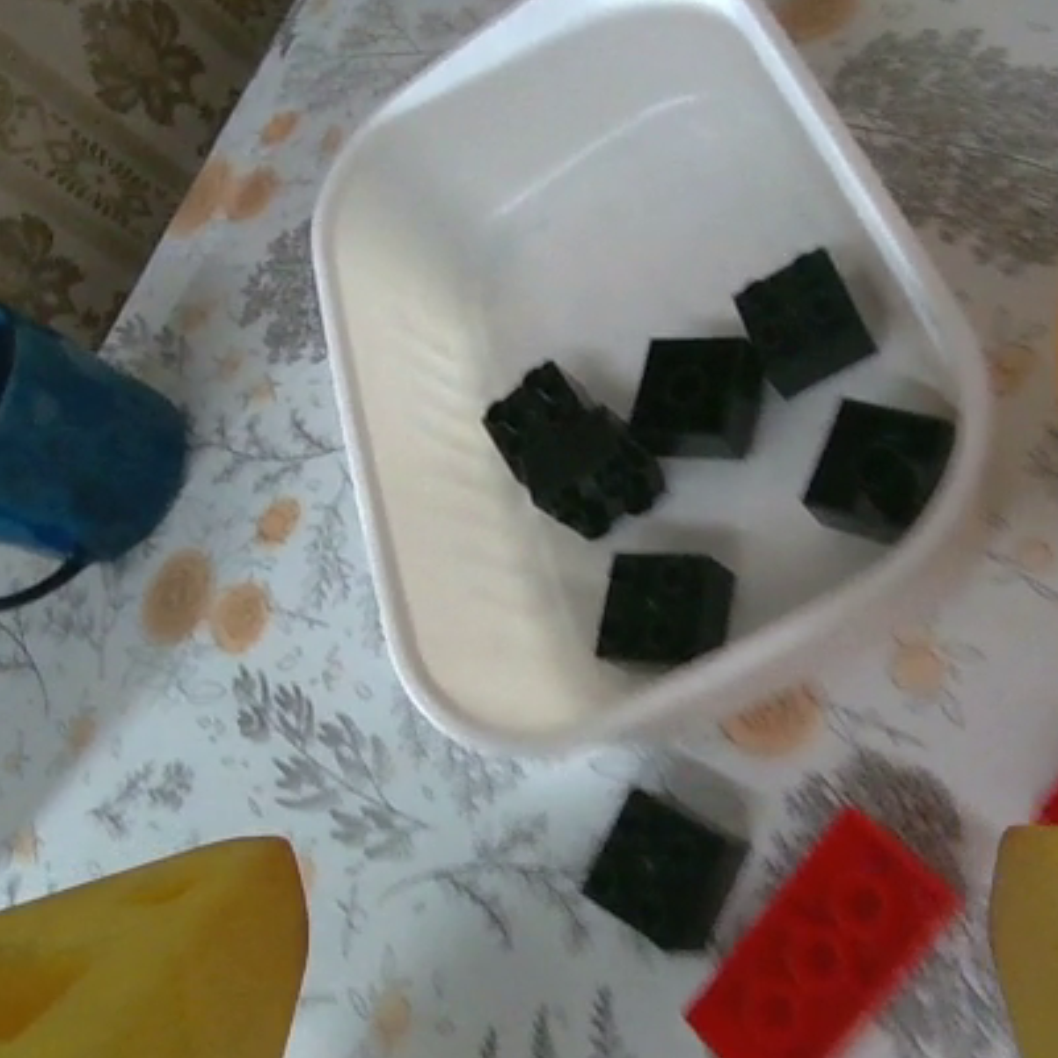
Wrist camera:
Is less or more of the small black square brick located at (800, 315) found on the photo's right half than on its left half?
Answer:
More.
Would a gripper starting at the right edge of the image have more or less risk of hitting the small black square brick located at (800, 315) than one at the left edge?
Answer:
More.
